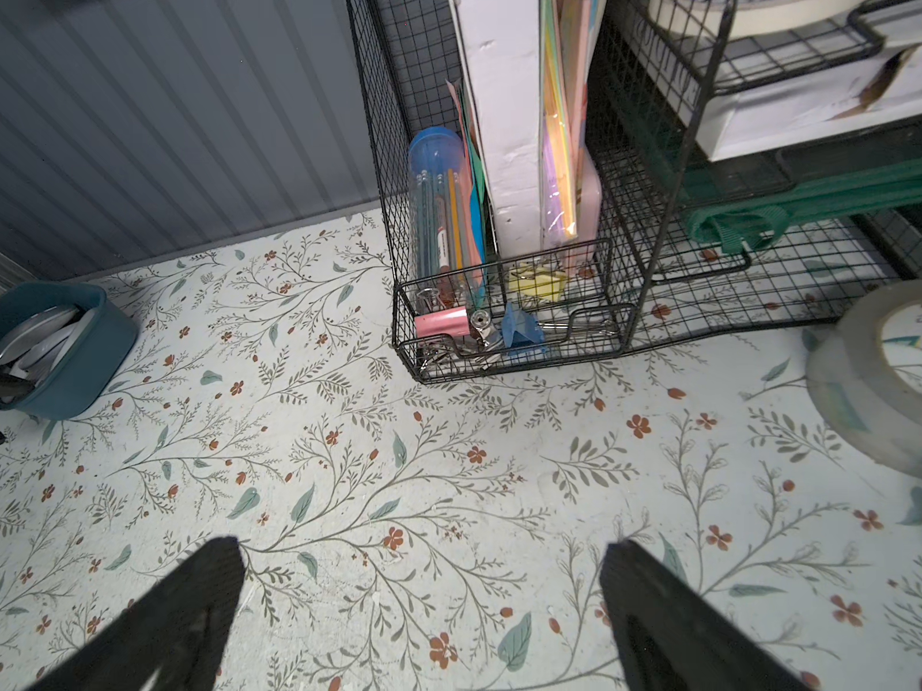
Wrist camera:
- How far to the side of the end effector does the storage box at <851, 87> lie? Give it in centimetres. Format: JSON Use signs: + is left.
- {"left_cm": -22}
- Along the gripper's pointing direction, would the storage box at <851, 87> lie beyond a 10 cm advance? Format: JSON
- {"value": true}
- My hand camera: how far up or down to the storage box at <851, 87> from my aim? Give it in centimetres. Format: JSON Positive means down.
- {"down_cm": -11}
